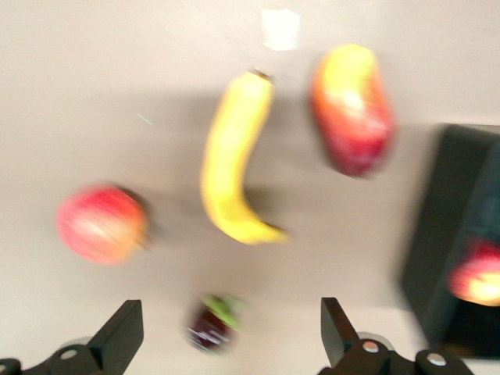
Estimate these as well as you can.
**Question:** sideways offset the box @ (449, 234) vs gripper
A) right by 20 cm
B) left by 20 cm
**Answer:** A

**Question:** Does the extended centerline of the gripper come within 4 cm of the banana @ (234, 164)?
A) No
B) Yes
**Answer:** A

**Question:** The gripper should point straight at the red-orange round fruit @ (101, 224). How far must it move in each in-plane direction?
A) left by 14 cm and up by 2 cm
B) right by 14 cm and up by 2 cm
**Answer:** A

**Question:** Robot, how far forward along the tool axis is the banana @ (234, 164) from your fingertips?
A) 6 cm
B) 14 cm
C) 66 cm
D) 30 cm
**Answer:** B

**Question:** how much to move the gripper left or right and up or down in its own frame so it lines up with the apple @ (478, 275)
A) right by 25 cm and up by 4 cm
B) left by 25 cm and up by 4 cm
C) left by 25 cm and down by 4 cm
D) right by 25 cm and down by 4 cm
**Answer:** D

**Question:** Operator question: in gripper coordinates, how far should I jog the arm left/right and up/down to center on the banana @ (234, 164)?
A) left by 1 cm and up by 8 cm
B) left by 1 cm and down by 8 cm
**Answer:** A

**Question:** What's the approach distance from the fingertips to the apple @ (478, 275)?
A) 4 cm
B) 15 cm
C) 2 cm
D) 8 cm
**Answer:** B

